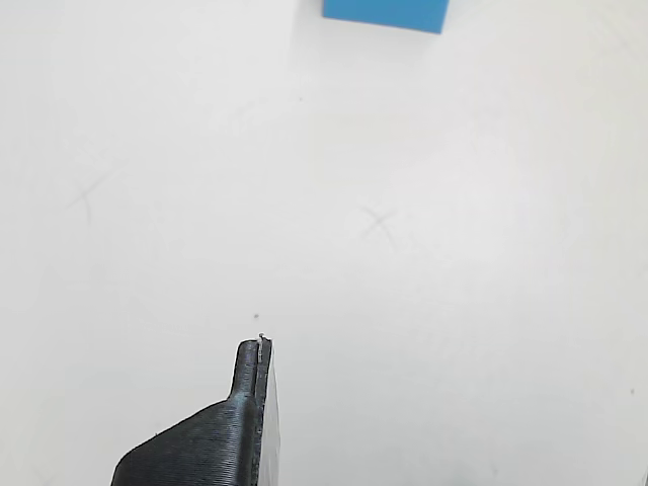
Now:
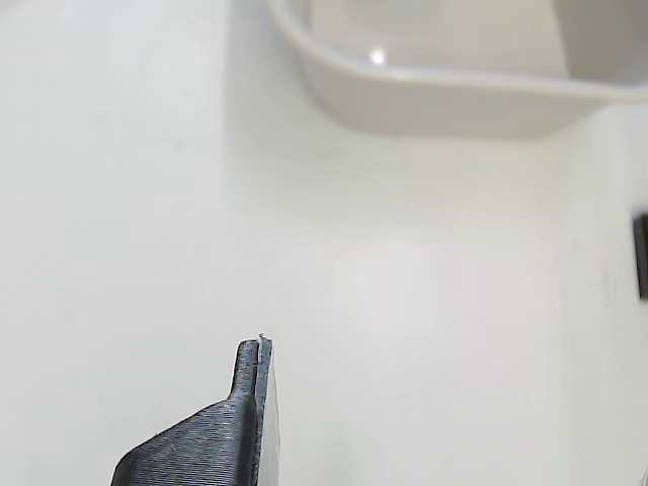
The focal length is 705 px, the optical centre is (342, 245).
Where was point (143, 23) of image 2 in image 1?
out of view
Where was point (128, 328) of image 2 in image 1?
out of view
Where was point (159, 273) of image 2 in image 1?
out of view
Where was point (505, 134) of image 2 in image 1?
out of view
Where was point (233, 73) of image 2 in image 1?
out of view
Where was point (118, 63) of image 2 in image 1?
out of view
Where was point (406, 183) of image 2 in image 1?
out of view
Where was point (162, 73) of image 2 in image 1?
out of view
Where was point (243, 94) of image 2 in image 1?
out of view
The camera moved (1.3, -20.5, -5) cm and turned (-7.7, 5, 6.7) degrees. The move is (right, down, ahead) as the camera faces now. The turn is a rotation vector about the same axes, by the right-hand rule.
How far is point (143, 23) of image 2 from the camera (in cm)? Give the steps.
In image 1: out of view, so can't triangulate
Depth ≈ 35.4 cm
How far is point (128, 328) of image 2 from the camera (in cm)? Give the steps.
In image 1: out of view, so can't triangulate
Depth ≈ 31.2 cm
